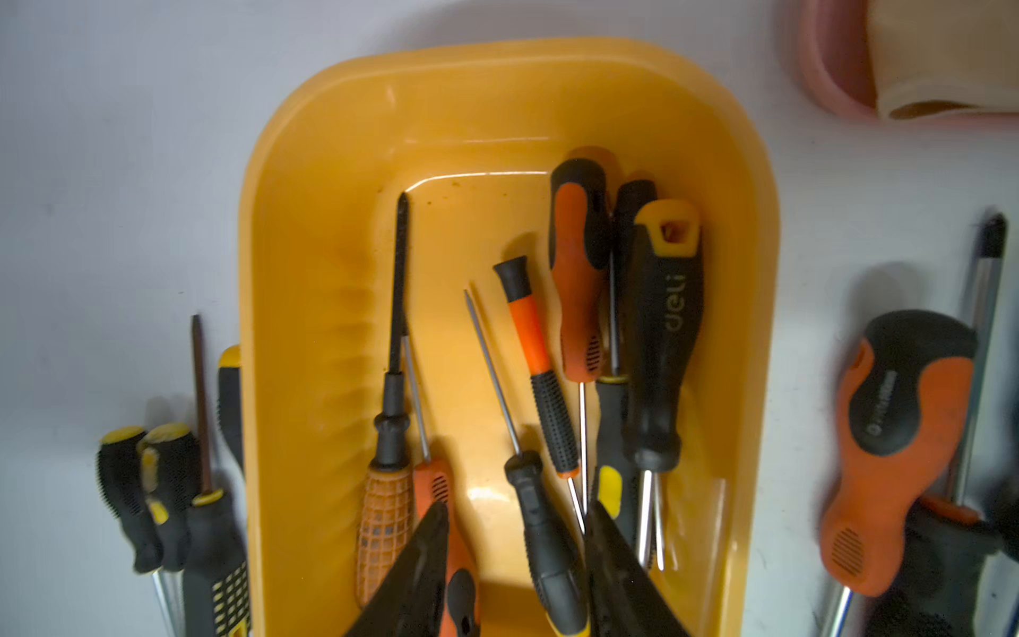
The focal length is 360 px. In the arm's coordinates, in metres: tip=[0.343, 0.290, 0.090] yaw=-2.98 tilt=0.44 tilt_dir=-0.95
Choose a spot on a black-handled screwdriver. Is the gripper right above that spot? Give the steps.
Black-handled screwdriver: at (543, 525)
Going straight down, the gripper lands at: (540, 428)
Error right in the image: about 0.003 m
Error up in the image: about -0.038 m
Image right, in the arm's axes = (cos(yaw), sin(yaw)) = (cos(-2.98), sin(-2.98)) = (-0.987, -0.161)
Image up, in the arm's axes = (-sin(yaw), cos(yaw)) = (0.161, -0.987)
Move = error right * image right + error up * image up = 0.003 * (-0.987, -0.161) + (-0.038) * (0.161, -0.987) = (-0.009, 0.037) m
Goal = tip + move = (0.343, 0.290) + (-0.009, 0.037) = (0.334, 0.327) m
Length of the move = sqrt((-0.009)^2 + 0.037^2) = 0.038 m
Lined up (within 0.02 m)? 0.038 >= 0.02, so no
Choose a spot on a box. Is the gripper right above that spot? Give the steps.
Box: at (308, 275)
Going straight down, the gripper lands at: (540, 428)
Error right in the image: about -0.088 m
Error up in the image: about 0.061 m
Image right, in the arm's axes = (cos(yaw), sin(yaw)) = (cos(-2.98), sin(-2.98)) = (-0.987, -0.161)
Image up, in the arm's axes = (-sin(yaw), cos(yaw)) = (0.161, -0.987)
Move = error right * image right + error up * image up = -0.088 * (-0.987, -0.161) + 0.061 * (0.161, -0.987) = (0.097, -0.046) m
Goal = tip + move = (0.343, 0.290) + (0.097, -0.046) = (0.440, 0.244) m
Length of the move = sqrt(0.097^2 + (-0.046)^2) = 0.107 m
Lined up (within 0.02 m)? 0.107 >= 0.02, so no
